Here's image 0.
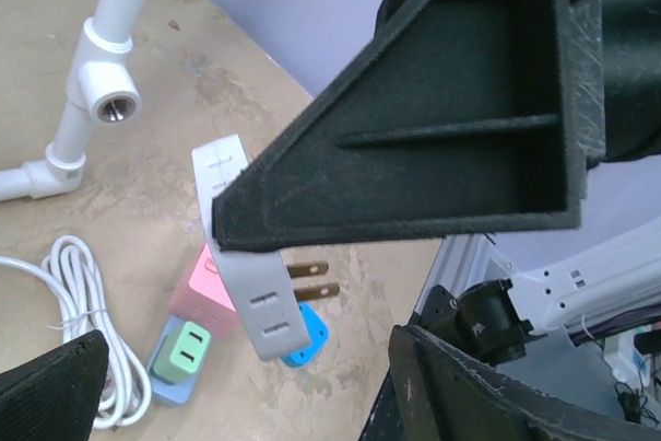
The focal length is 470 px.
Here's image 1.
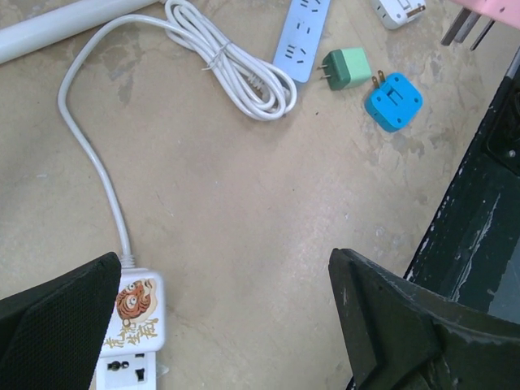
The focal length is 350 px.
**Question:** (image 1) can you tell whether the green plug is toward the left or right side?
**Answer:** right

